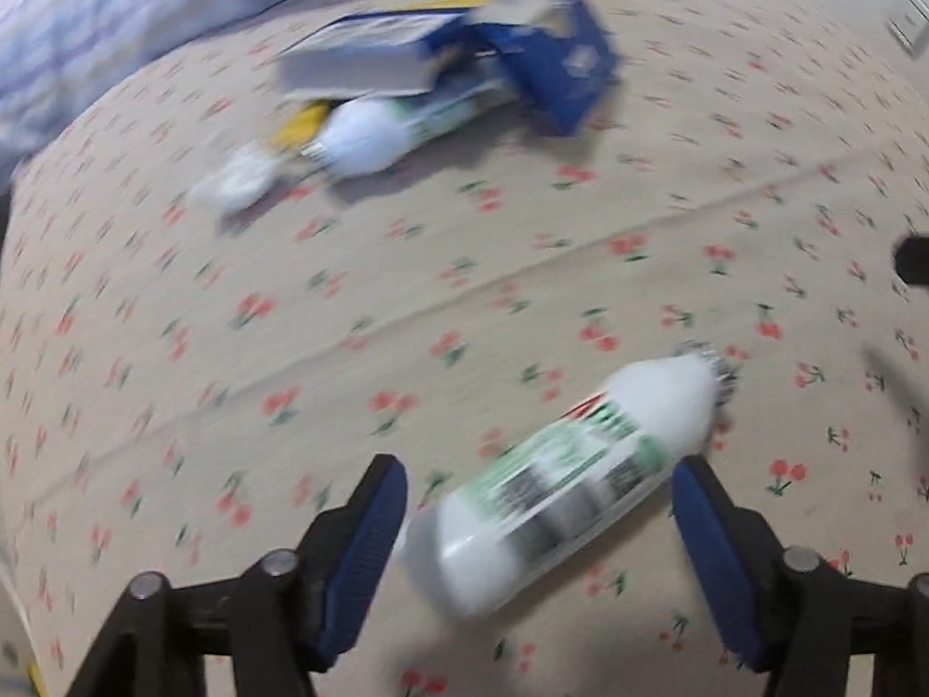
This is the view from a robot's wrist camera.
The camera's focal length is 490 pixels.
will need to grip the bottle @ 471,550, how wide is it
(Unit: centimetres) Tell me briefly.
It's about 3.4cm across.
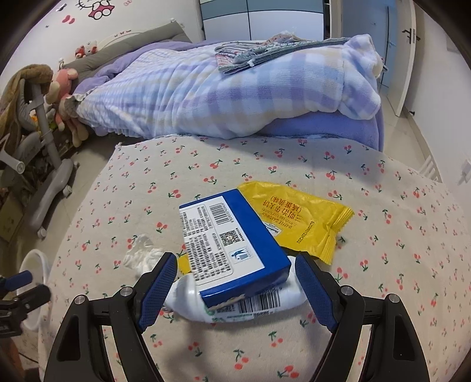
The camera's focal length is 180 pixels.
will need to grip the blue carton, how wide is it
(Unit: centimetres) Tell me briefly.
It's about 5.6cm across.
